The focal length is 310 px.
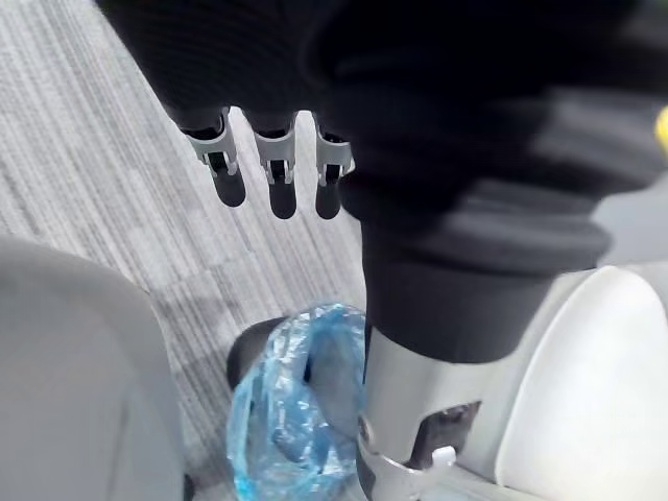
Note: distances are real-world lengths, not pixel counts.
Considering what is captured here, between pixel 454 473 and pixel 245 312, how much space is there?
0.477 meters

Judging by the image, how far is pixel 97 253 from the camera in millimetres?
496

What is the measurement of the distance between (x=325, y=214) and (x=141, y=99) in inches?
22.07

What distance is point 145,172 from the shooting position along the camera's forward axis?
539mm

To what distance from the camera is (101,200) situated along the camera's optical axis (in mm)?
505

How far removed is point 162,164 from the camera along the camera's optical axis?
1.814 ft

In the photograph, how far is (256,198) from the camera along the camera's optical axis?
2.072ft

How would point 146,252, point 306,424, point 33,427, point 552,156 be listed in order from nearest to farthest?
point 552,156, point 33,427, point 306,424, point 146,252

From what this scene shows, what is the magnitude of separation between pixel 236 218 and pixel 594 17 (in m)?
0.618

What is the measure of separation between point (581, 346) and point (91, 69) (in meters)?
0.962

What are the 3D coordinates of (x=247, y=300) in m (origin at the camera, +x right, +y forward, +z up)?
(-0.180, 0.602, -0.074)

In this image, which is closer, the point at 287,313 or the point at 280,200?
the point at 280,200

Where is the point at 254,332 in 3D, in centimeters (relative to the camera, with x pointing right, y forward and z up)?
(-16.2, 58.0, -13.1)

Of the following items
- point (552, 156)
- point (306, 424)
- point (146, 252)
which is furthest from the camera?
point (146, 252)

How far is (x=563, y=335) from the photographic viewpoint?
0.594 metres

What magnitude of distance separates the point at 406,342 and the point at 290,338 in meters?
0.384

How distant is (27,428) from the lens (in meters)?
0.163

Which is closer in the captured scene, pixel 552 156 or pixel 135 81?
pixel 552 156

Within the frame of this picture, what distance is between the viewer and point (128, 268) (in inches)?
20.22

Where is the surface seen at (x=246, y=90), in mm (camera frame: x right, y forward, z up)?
(-21, 68, 37)

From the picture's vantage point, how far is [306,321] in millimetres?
447

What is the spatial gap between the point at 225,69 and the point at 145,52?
0.054ft

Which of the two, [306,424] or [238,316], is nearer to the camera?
[306,424]
